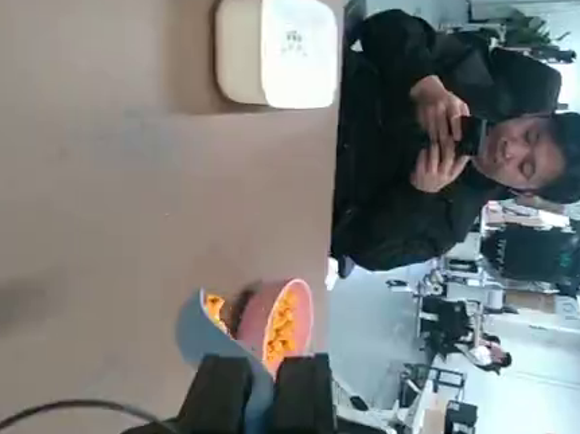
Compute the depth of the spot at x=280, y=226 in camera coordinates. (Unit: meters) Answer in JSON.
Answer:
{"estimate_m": 0.722}
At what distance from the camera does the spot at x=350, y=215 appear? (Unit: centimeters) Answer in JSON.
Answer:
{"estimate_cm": 123.0}
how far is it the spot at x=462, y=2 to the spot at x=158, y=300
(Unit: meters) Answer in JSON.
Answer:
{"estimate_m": 7.818}
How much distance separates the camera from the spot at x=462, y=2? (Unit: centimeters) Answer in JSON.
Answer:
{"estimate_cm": 720.3}
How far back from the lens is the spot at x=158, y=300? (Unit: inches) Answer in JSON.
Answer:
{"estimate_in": 19.1}
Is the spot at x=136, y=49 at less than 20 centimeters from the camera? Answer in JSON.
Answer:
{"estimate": false}
